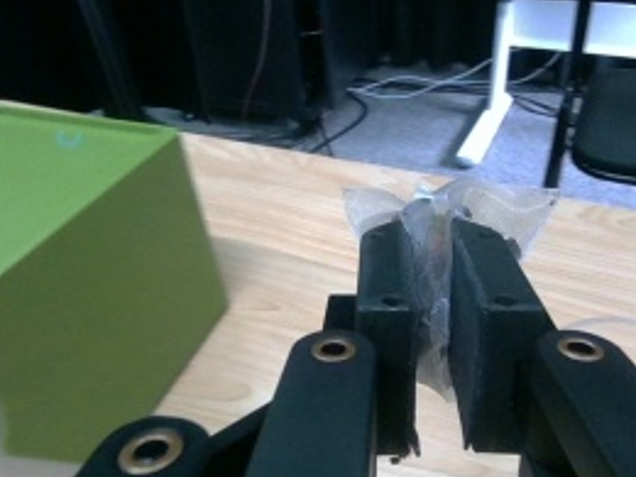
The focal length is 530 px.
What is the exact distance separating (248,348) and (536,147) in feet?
4.930

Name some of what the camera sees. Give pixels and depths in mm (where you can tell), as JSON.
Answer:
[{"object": "small clear plastic bag", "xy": [492, 204]}, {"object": "green lid", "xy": [37, 233], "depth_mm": 218}]

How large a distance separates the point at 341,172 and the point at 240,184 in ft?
0.291

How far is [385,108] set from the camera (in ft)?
6.299

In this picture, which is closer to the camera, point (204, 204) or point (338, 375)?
point (338, 375)

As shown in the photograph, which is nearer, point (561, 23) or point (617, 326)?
point (617, 326)

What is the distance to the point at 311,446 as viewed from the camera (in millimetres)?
56

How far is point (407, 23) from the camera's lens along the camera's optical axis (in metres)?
2.058

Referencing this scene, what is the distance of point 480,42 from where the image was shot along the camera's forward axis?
78.09 inches

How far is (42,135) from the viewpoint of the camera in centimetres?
29.7

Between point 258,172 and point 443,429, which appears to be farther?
point 258,172

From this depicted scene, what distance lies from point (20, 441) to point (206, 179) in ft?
0.978

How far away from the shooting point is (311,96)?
5.740 feet

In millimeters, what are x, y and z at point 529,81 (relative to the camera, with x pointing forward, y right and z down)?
(1898, 783, -579)

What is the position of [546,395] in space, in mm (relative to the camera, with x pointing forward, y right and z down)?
(66, 30, 20)

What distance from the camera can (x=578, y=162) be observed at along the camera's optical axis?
0.799 metres

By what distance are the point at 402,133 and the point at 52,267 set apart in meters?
1.636

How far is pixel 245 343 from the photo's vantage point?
330 mm
